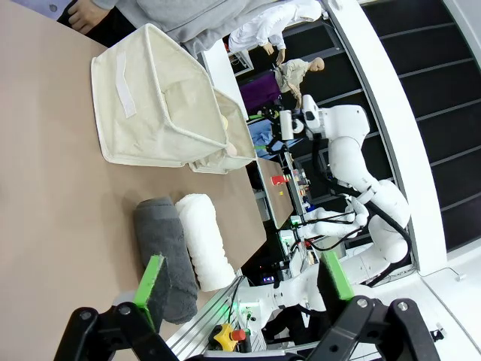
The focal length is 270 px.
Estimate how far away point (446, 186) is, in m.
3.594
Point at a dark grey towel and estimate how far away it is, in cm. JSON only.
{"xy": [159, 231], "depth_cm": 40.6}
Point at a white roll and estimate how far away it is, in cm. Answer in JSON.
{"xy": [214, 271], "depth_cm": 54.3}
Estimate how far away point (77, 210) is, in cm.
33.1
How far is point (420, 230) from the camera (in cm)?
372.8
